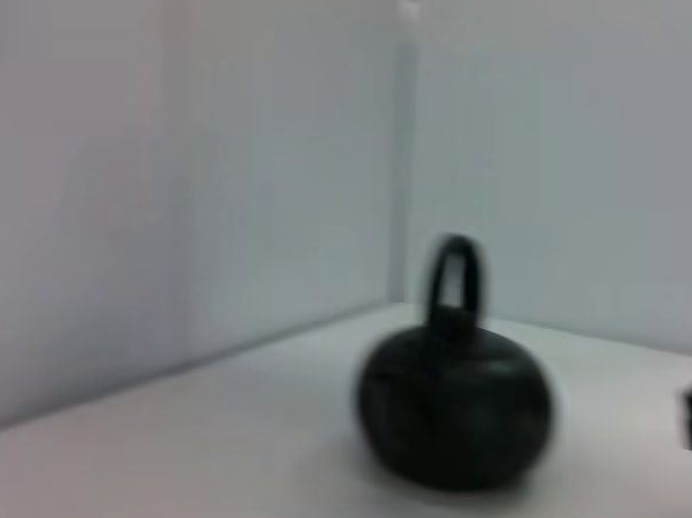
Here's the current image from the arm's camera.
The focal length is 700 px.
Question: Range to pixel (358, 66)?
Answer: Approx. 83.5 cm

Question: Which lies at a shorter distance from the camera: pixel (189, 494) or pixel (262, 422)?
Answer: Pixel (189, 494)

Question: As seen in the photo, which lies farther from the camera: pixel (420, 101) or pixel (300, 145)?
Answer: Pixel (420, 101)

Question: I need the depth offset of pixel (234, 60) relative to pixel (385, 486), please.
Answer: Approx. 21.4 cm

Question: Could you work out the distance between pixel (262, 422) and pixel (420, 101)?
Answer: Approx. 54.1 cm

